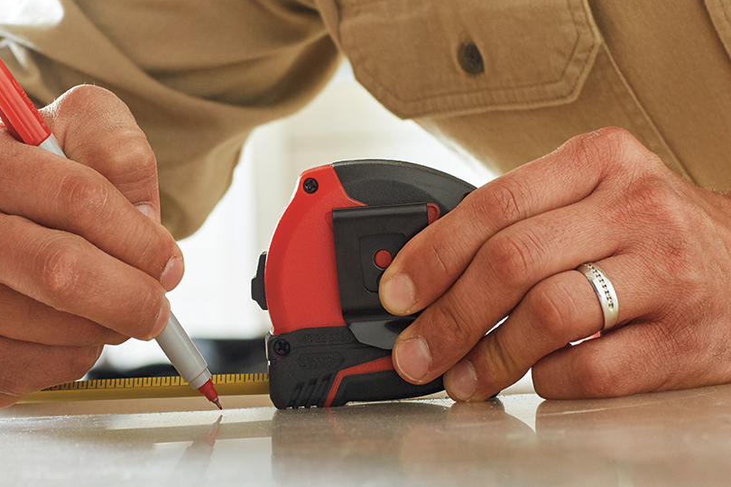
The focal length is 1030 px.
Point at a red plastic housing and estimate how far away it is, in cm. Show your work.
Position in the image: (306, 257)
Endpoints: (294, 329), (320, 166)
Apparent size = sqrt((320 - 294)^2 + (329 - 166)^2) = 165 px
Real size ≈ 5.3 cm
Depth = focal length * real size / apparent size = 1030 * 5.3 / 165 = 33.1 cm
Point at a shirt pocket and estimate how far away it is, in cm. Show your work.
Position in the image: (471, 35)
Endpoints: (341, 44), (596, 28)
Apparent size = sqrt((596 - 341)^2 + (44 - 28)^2) = 256 px
Real size ≈ 11.7 cm
Depth = focal length * real size / apparent size = 1030 * 11.7 / 256 = 47.1 cm
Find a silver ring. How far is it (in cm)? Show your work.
Position in the image: (603, 293)
Endpoints: (587, 261), (615, 326)
Apparent size = sqrt((615 - 587)^2 + (326 - 261)^2) = 71 px
Real size ≈ 2.1 cm
Depth = focal length * real size / apparent size = 1030 * 2.1 / 71 = 30.5 cm
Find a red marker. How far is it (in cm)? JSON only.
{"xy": [44, 139], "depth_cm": 32.4}
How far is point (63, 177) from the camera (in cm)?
30.7
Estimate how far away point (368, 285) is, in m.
0.324
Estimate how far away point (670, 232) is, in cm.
32.1
